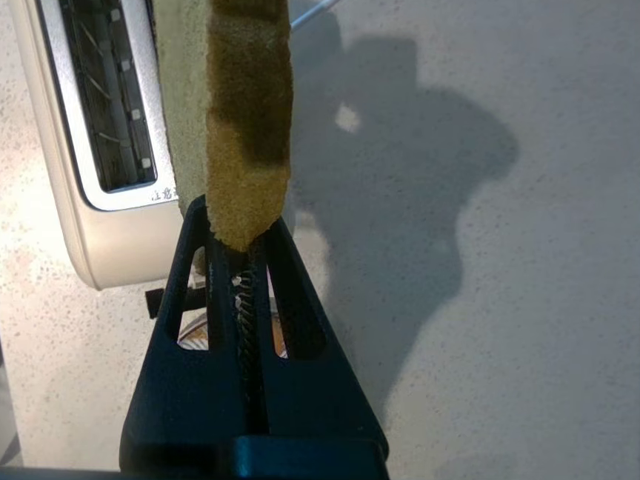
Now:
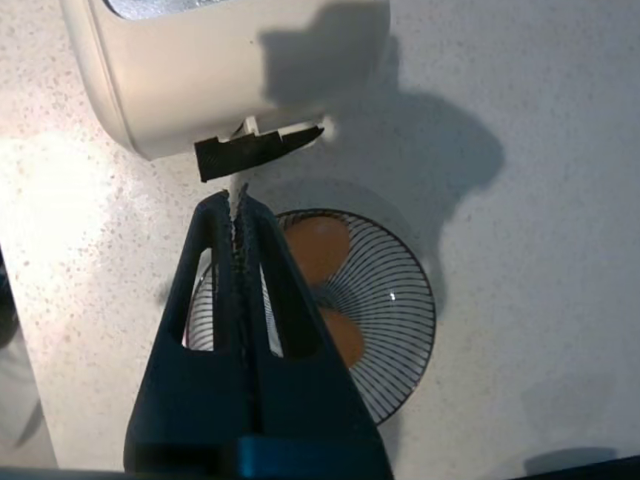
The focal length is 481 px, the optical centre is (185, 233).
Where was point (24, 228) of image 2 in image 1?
[17, 305]
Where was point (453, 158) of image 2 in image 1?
[382, 269]
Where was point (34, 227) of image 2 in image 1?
[25, 305]
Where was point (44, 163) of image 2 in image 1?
[38, 254]
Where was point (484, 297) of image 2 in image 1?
[405, 385]
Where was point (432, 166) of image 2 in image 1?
[364, 274]
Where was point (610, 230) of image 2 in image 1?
[512, 335]
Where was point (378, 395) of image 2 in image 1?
hidden
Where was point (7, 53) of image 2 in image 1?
[13, 164]
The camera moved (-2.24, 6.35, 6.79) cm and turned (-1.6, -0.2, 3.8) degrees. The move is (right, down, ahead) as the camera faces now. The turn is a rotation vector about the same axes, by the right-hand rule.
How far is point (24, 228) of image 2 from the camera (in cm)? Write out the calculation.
In image 1: (17, 305)
Lens distortion: small
Corrected for the turn = (17, 305) rotated by (1.6, 0.2, -3.8) degrees = (24, 302)
Shift in y = 302 - 228 = 74 px
Pixels from centre = 302 - 233 = 69 px
Depth = (focal length * move down - pixels from centre * move ahead) / shift = (481 * 6.35 - 69 * 6.79) / 74 = (3054.35 - 468.51) / 74 = 2585.84 / 74 = 34.9 cm
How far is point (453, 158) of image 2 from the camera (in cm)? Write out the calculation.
In image 1: (382, 269)
Lens distortion: small
Corrected for the turn = (382, 269) rotated by (1.6, 0.2, -3.8) degrees = (385, 242)
Shift in y = 242 - 158 = 84 px
Pixels from centre = 242 - 233 = 9 px
Depth = (focal length * move down - pixels from centre * move ahead) / shift = (481 * 6.35 - 9 * 6.79) / 84 = (3054.35 - 61.11) / 84 = 2993.24 / 84 = 35.6 cm
